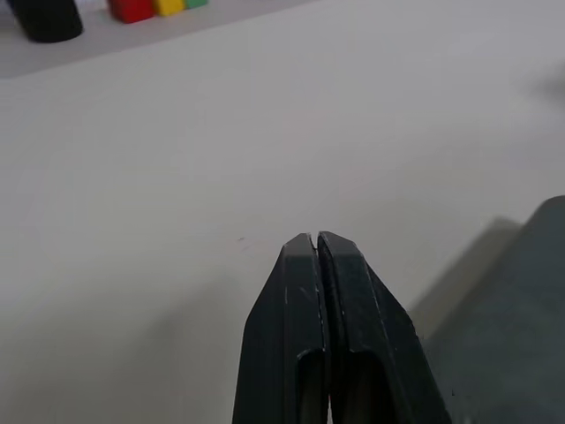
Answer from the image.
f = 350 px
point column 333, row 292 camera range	0.068 m
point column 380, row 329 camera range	0.060 m
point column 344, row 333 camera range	0.060 m
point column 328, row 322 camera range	0.066 m
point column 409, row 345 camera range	0.060 m
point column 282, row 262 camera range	0.078 m
